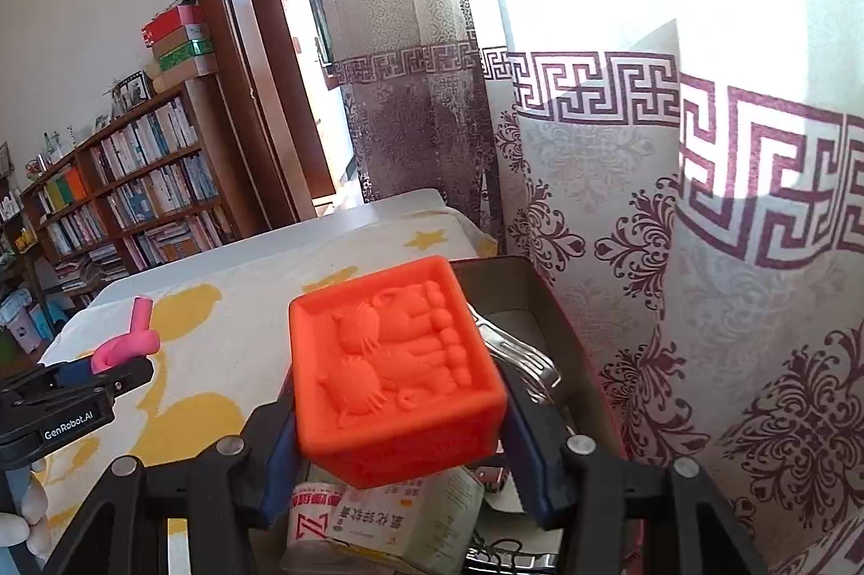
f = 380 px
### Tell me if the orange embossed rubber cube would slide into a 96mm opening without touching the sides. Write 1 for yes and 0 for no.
1

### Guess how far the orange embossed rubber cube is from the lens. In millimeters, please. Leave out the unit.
95

